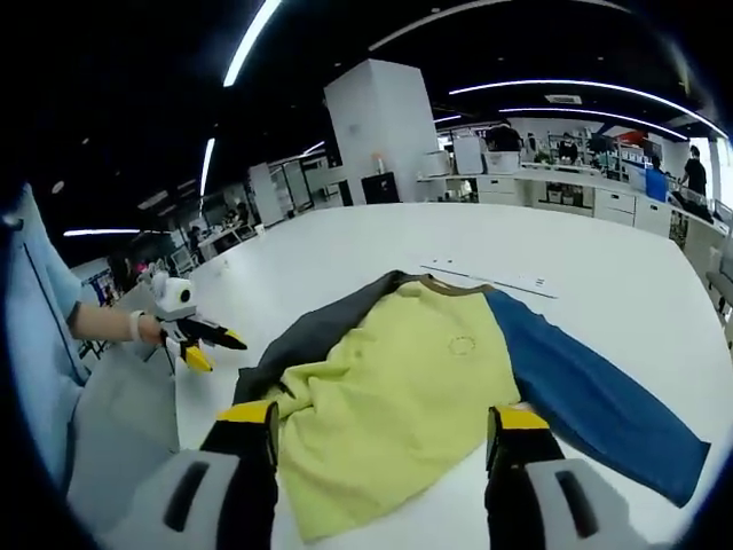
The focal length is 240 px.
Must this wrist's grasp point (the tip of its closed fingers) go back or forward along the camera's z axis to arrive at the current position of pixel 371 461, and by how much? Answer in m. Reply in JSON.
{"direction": "forward", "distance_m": 0.054}

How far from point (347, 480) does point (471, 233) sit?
2.087 feet

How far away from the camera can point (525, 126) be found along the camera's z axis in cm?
404.6

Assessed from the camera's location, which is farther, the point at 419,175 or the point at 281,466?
the point at 419,175

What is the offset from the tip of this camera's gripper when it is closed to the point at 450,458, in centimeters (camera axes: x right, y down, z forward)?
(5.2, 9.3, 4.4)

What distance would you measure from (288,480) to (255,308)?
1.421ft

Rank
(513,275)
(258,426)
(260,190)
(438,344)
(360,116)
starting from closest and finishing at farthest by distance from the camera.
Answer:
(258,426), (438,344), (513,275), (360,116), (260,190)

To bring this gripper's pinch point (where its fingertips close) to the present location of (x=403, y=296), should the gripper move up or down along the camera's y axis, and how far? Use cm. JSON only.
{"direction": "up", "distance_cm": 4.9}

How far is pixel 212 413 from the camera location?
0.265m

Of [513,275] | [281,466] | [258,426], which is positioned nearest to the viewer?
[258,426]

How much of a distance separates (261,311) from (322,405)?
0.366 metres

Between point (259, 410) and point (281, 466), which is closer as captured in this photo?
point (259, 410)

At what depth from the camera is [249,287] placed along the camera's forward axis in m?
0.672

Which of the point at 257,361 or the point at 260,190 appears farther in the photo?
the point at 260,190

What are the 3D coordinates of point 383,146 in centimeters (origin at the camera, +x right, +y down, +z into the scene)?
(4.2, -175.5, 250.6)

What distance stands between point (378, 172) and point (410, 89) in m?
1.329

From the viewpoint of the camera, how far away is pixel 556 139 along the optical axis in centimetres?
352.2

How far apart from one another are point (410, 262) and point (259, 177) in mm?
6169

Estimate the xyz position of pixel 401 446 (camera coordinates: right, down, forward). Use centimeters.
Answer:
(2.0, 14.3, 19.2)

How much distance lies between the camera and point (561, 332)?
10.01 inches

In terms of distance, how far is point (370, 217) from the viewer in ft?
3.524

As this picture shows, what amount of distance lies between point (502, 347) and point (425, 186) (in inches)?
116.08

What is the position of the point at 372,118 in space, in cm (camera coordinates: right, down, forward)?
(-8.3, -212.2, 238.2)

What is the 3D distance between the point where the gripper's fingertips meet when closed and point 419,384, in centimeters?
13.6

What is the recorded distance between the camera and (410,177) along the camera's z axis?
2663mm

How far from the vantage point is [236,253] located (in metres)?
1.220

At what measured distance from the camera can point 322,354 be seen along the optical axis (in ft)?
0.998
